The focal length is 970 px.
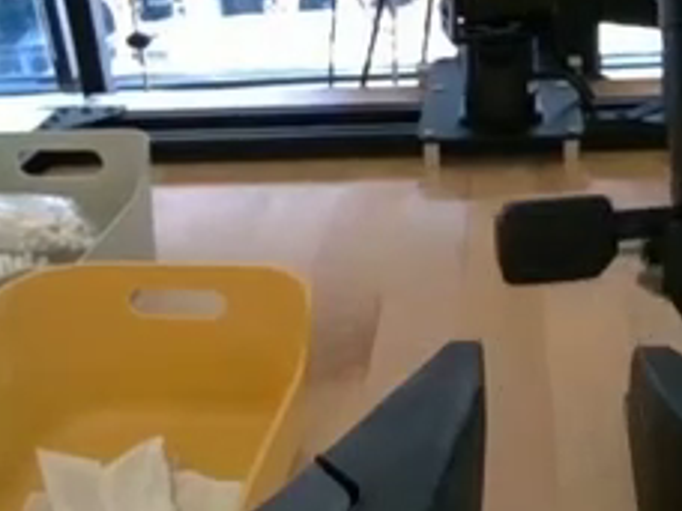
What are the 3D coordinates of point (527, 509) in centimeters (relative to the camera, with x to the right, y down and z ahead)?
(8.0, 10.7, 40.7)

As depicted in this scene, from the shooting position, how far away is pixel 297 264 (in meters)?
0.618

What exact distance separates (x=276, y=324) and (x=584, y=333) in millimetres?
177

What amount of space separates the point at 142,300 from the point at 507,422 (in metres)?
0.182

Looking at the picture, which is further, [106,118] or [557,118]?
[106,118]

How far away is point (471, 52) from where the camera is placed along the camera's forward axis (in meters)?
0.726

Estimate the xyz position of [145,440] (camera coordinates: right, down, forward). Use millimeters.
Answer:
(-89, 85, 466)

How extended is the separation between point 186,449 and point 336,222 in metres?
0.245

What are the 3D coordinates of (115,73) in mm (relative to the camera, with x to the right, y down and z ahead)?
(-557, -461, 2498)

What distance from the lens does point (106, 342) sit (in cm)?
47.2

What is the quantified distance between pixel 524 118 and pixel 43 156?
0.346 m

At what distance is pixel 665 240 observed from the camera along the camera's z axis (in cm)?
31.4

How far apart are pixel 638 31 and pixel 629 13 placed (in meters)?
0.037

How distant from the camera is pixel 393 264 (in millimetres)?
606

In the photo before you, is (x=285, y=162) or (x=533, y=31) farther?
(x=285, y=162)

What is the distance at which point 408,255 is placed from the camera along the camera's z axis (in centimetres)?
61.6

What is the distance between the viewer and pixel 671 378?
0.304 feet

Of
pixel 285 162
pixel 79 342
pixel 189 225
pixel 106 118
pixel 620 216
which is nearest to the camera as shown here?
pixel 620 216

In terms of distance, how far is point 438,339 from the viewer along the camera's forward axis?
0.528 m

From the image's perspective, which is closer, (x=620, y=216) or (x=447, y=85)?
(x=620, y=216)

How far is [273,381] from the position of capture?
0.463 meters

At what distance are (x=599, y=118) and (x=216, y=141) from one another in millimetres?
304

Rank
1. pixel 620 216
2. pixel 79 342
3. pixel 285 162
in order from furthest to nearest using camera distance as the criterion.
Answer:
pixel 285 162, pixel 79 342, pixel 620 216
